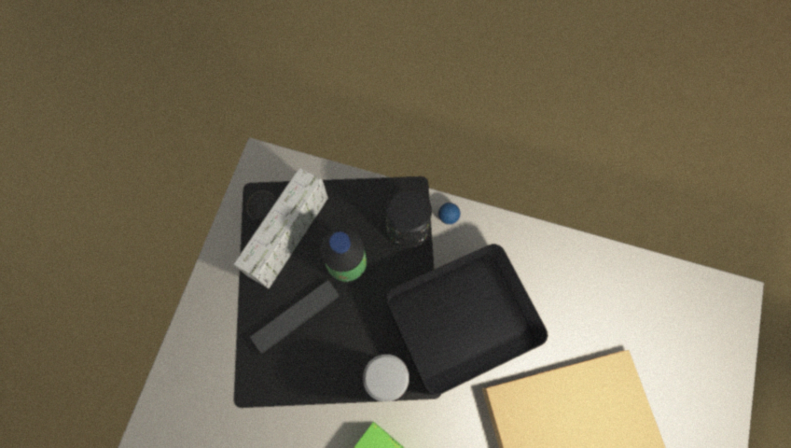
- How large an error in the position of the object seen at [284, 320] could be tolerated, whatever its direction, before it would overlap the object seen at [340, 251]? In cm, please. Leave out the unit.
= 1.0
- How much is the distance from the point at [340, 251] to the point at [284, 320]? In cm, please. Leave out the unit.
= 18.5
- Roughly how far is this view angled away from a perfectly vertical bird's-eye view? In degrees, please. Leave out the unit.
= 18
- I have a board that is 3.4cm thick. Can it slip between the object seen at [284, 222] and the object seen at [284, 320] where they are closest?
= Yes.
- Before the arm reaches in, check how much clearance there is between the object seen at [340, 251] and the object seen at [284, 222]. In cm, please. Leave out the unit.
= 6.0
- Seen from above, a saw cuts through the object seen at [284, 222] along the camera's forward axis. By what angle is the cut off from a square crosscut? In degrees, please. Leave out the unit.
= 60
